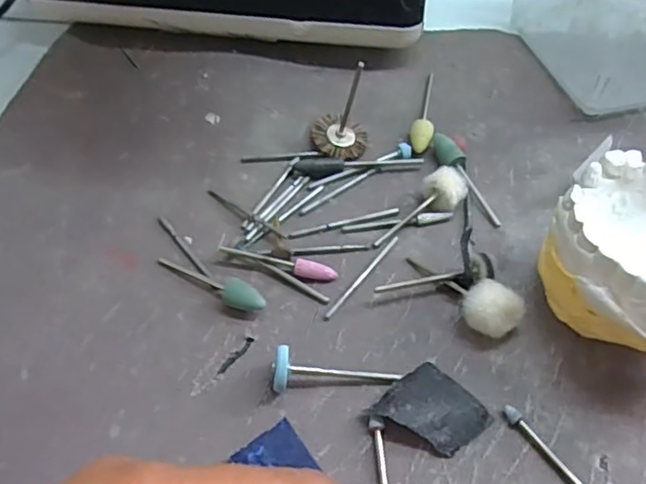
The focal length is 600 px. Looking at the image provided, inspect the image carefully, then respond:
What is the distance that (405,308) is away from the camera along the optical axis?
0.703ft

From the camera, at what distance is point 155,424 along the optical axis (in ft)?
0.617

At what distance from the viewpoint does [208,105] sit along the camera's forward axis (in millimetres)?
272

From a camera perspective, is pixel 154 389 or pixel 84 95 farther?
pixel 84 95

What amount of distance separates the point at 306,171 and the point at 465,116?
3.10 inches

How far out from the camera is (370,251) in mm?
229

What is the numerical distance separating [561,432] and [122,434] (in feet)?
0.447

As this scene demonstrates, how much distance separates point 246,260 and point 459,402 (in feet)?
0.302

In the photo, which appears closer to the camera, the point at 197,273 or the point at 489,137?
the point at 197,273

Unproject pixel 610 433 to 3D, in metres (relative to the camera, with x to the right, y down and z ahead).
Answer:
(0.089, 0.059, 0.186)

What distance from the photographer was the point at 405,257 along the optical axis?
228mm

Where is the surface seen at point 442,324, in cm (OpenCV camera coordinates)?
(4.2, 2.9, 21.0)

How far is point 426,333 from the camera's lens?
208mm

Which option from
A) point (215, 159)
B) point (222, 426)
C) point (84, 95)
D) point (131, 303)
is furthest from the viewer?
point (84, 95)

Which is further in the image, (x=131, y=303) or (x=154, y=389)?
(x=131, y=303)

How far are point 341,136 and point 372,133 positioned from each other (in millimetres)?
15

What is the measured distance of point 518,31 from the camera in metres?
0.310

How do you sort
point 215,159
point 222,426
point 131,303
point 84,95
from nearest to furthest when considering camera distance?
point 222,426, point 131,303, point 215,159, point 84,95

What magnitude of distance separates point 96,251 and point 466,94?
0.573 ft

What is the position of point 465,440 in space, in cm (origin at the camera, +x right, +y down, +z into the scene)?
(4.3, 6.1, 18.4)

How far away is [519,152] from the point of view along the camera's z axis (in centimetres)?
26.1

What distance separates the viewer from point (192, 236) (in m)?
0.233
